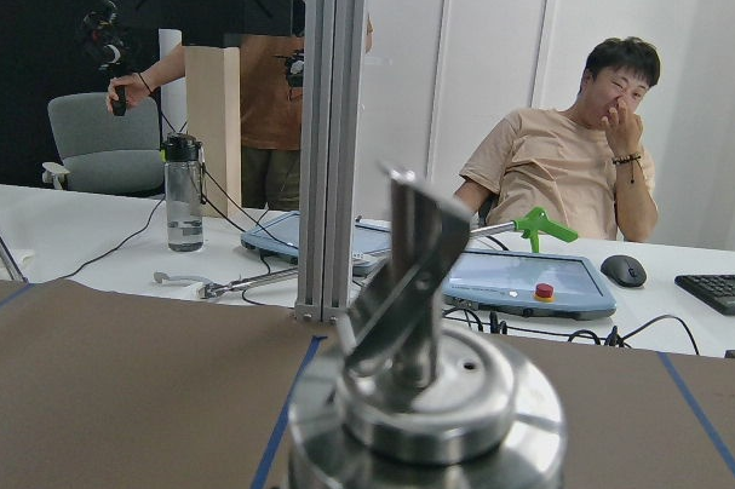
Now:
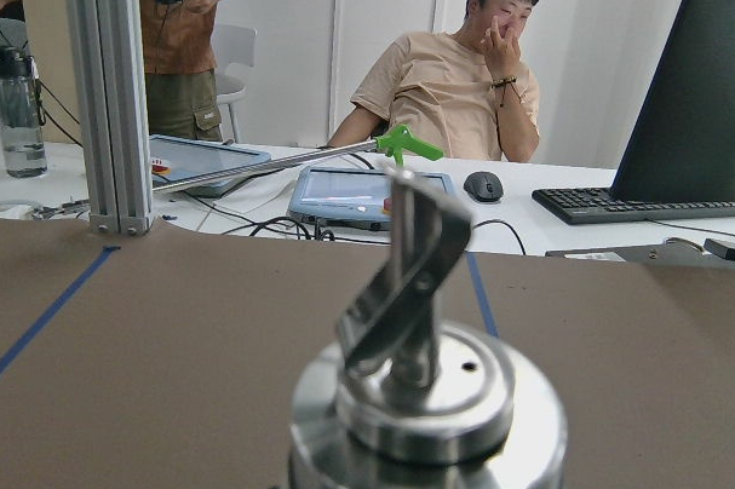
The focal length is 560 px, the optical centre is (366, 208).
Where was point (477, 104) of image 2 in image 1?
[593, 180]
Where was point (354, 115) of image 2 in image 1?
[464, 188]
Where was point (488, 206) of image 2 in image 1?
[632, 292]
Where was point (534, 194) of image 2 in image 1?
[678, 280]
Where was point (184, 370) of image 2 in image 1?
hidden
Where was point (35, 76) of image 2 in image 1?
[202, 160]
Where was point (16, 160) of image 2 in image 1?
[178, 235]
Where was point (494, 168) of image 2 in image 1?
[631, 251]
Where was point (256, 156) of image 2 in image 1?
hidden
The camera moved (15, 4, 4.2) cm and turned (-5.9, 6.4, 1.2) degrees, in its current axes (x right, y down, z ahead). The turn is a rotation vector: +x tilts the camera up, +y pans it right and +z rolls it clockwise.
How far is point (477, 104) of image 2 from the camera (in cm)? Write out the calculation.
Same point in image 1: (593, 180)
Lens distortion: small
With the camera's turn undone = (593, 180) rotated by (5.9, -6.4, -1.2) degrees = (524, 120)
Disparity in x = 524 - 477 = 47 px
Pixels from centre = 524 - 366 = 158 px
Depth = (focal length * move right - pixels from centre * move ahead) / disparity = (560 * 15 - 158 * 4.2) / 47 = (8400 - 663.6) / 47 = 7736.4 / 47 = 164.6 cm
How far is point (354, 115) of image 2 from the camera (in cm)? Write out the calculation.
Same point in image 1: (464, 188)
Lens distortion: small
With the camera's turn undone = (464, 188) rotated by (5.9, -6.4, -1.2) degrees = (400, 129)
Disparity in x = 400 - 354 = 46 px
Pixels from centre = 400 - 366 = 34 px
Depth = (focal length * move right - pixels from centre * move ahead) / disparity = (560 * 15 - 34 * 4.2) / 46 = (8400 - 142.8) / 46 = 8257.2 / 46 = 179.5 cm
